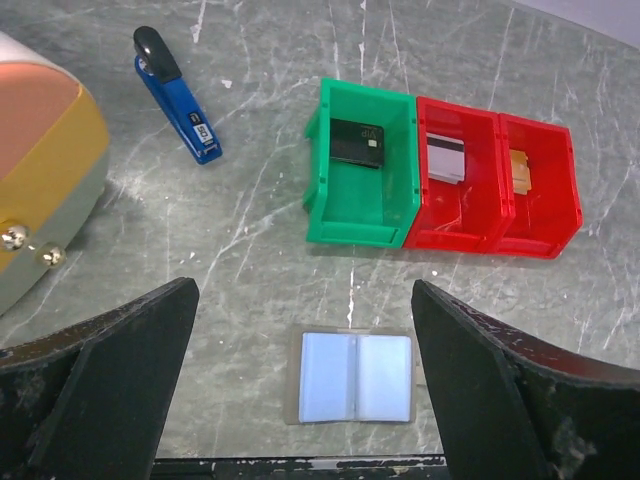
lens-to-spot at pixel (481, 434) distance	96 mm
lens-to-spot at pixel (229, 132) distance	481 mm
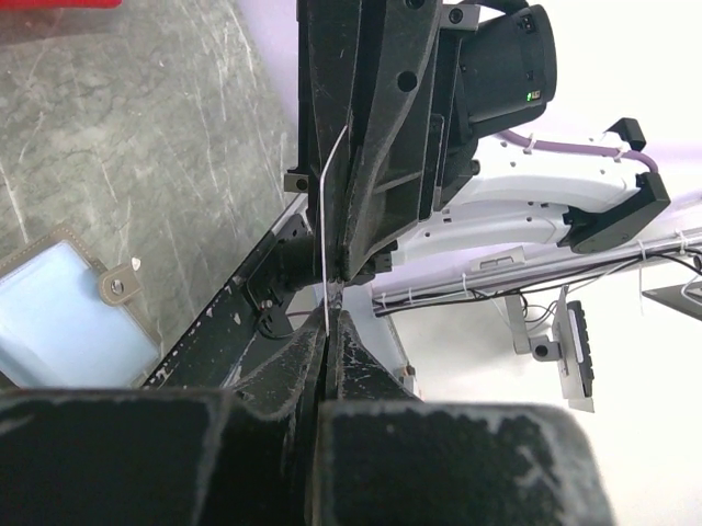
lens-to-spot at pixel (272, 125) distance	630 mm
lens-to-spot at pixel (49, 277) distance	241 mm
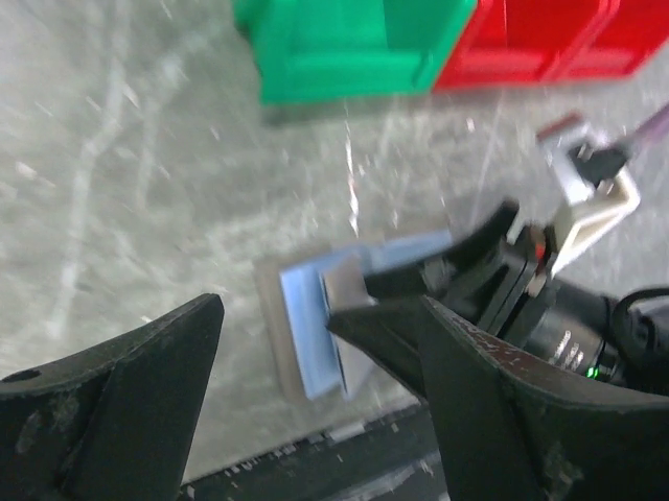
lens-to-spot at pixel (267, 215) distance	274 mm
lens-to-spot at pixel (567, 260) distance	201 mm
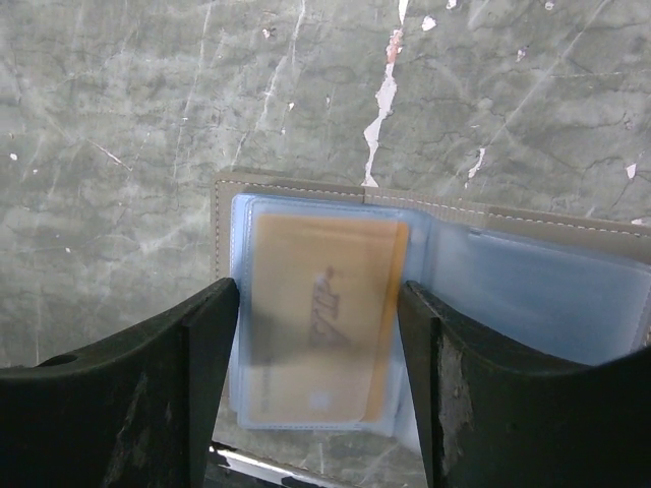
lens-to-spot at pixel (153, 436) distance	81 mm
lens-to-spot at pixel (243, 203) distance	139 mm
